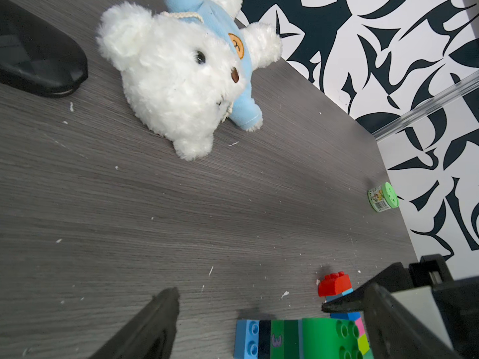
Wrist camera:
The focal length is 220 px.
To be in line with the bright green brick seen at (333, 354), the fingertips should slide 4.7 centimeters to the right.
To line the gripper up with the blue brick seen at (246, 331), it should move 2.2 centimeters to the left and 14.0 centimeters down.
Along where the gripper points, the separation between its tips and the bright green brick seen at (333, 354) is 2.7 centimeters.
In the eye-in-hand camera, the up/down gap between the gripper's aim and the bright green brick seen at (333, 354) is 9.5 centimeters down.
Looking down the gripper's axis, the fingertips are behind the blue brick seen at (246, 331) by 6.9 centimeters.
